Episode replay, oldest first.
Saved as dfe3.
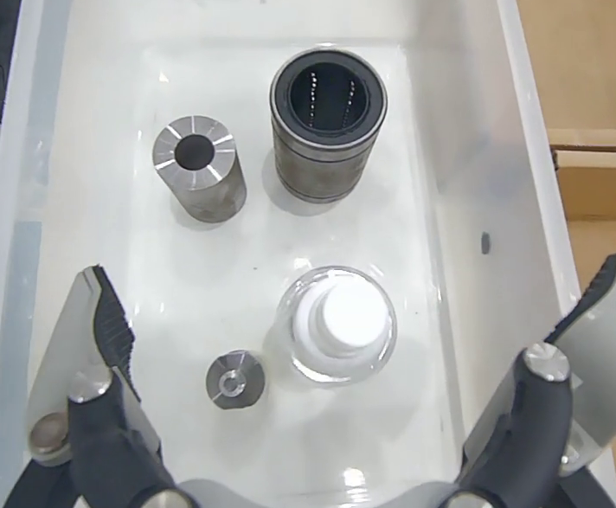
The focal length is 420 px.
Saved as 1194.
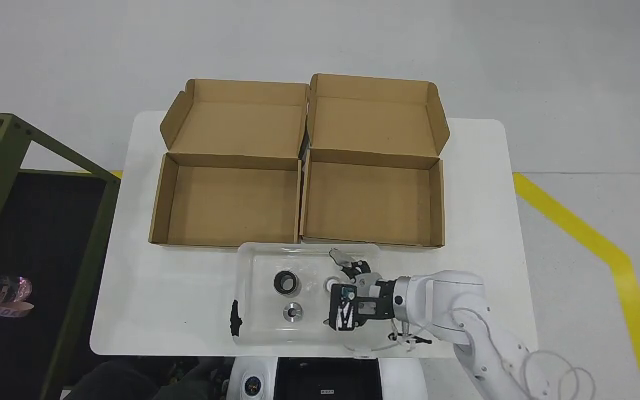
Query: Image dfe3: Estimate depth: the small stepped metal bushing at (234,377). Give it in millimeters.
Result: 171
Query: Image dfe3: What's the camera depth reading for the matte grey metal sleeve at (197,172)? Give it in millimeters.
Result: 191
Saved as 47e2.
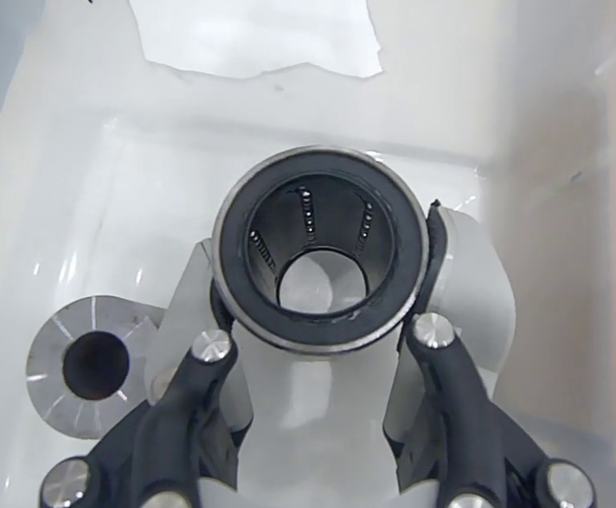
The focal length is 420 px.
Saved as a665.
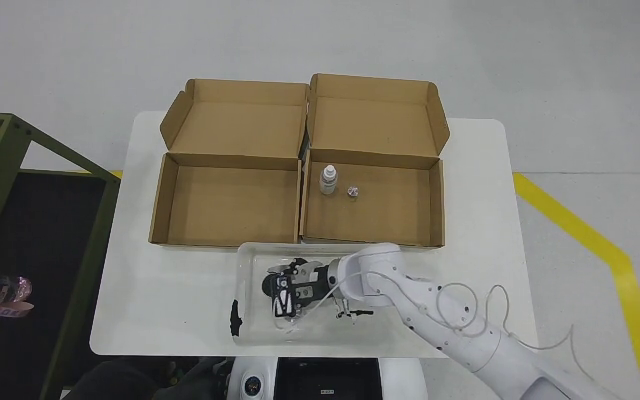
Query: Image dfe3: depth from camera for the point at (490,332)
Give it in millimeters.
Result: 187
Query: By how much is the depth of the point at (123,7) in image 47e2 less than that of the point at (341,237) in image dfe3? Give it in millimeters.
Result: 115
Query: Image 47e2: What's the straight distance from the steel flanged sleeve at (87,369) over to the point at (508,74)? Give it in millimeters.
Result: 154
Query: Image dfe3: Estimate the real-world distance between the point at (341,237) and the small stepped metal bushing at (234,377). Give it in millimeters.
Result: 102
